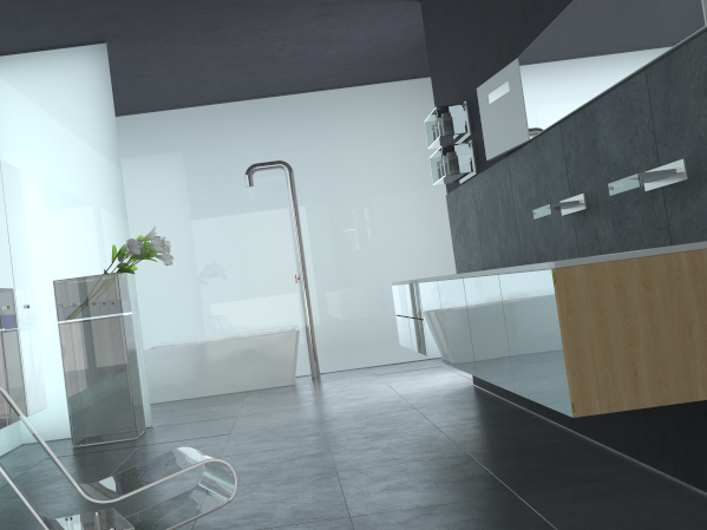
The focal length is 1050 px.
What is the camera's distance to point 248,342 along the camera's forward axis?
12729mm

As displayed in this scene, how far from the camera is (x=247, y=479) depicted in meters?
6.44

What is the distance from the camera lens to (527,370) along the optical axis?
4.39 metres

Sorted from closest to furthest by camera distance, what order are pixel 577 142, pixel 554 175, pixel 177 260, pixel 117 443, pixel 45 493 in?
pixel 577 142
pixel 554 175
pixel 45 493
pixel 117 443
pixel 177 260

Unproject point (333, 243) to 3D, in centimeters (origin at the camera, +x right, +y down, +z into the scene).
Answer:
(-27, -29, 1402)

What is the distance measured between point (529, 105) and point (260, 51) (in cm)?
547

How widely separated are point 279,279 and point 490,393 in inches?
205

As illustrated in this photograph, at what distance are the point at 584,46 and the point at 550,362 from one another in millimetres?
2030

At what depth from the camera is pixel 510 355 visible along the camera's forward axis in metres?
4.68

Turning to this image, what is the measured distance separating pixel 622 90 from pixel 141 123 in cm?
994

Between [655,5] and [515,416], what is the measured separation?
4.05 metres

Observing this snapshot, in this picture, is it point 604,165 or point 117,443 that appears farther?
point 117,443

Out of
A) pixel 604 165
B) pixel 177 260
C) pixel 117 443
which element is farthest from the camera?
pixel 177 260

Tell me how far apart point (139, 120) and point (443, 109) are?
21.0 ft

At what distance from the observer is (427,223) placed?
14110mm

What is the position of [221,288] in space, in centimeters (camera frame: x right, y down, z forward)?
(-177, 31, 1391)

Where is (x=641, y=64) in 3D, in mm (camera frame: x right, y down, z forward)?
(1246, -870, 4578)

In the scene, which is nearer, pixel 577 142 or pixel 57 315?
pixel 577 142

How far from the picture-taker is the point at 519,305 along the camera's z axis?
4.35 metres

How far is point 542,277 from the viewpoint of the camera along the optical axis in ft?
12.9

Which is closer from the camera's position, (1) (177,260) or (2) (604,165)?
(2) (604,165)

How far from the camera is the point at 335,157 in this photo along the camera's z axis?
46.1 feet

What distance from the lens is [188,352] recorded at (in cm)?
1268
